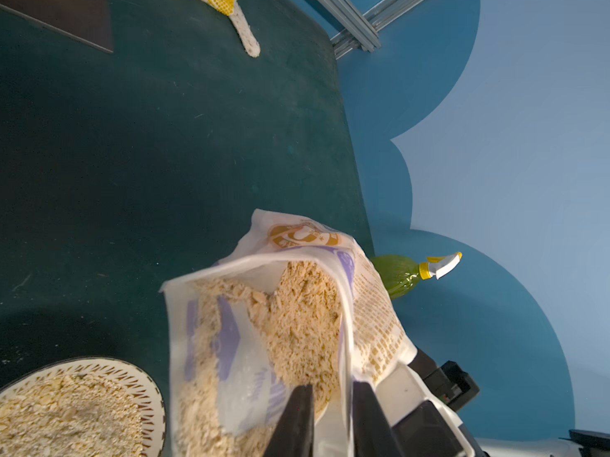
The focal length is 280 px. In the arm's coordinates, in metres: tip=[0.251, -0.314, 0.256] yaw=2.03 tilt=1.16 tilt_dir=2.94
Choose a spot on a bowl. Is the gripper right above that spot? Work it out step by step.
Bowl: pixel (114, 366)
Where the gripper would land: (120, 361)
Offset right in the image ~ -0.002 m
Offset up in the image ~ -0.004 m
Image right, in the arm's axes = (cos(yaw), sin(yaw)) = (cos(2.03), sin(2.03)) = (-0.443, 0.896)
Image up, in the arm's axes = (-sin(yaw), cos(yaw)) = (-0.896, -0.443)
Move = offset right * image right + offset up * image up = -0.002 * (-0.443, 0.896) + (-0.004) * (-0.896, -0.443) = (0.004, 0.000) m
Goal = tip + move = (0.251, -0.314) + (0.004, 0.000) = (0.255, -0.314) m
Distance to move = sqrt(0.004**2 + 0.000**2) = 0.004 m
Lined up (within 0.02 m)? 0.004 < 0.02, so yes
